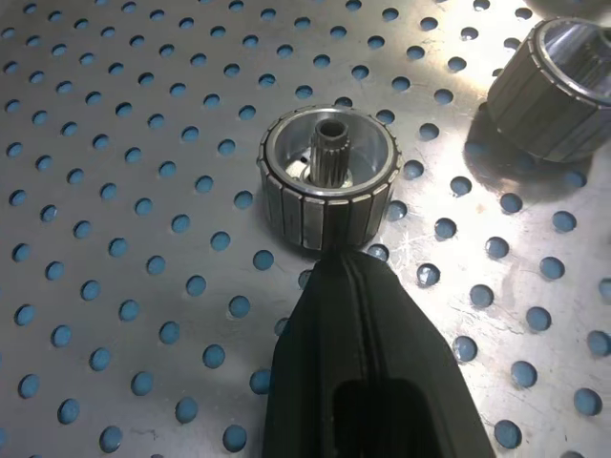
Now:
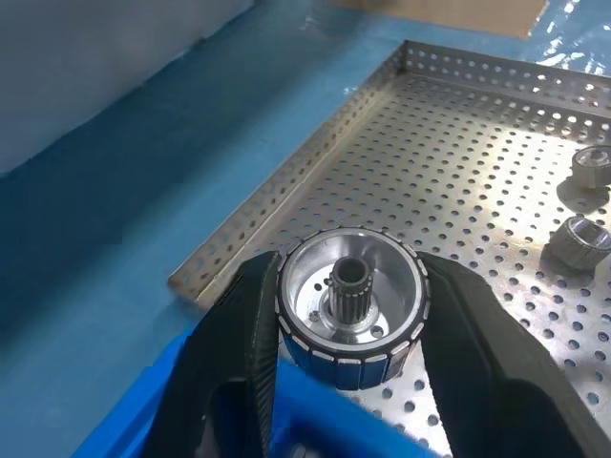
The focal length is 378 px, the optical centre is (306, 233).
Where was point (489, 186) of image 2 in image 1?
out of view
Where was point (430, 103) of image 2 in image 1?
out of view
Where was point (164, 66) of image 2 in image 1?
out of view
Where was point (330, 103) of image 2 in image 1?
out of view
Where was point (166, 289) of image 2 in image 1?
out of view
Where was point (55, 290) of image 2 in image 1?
out of view
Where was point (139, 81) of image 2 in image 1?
out of view
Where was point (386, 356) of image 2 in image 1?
on the gripper
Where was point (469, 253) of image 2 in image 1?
hidden
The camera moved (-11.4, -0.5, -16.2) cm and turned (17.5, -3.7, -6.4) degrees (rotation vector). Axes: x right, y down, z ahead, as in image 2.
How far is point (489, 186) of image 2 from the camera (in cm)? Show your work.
In image 1: out of view, so can't triangulate
Depth by eye ~ 33.3 cm
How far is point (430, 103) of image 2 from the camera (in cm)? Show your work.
In image 1: out of view, so can't triangulate
Depth by eye ~ 41.5 cm
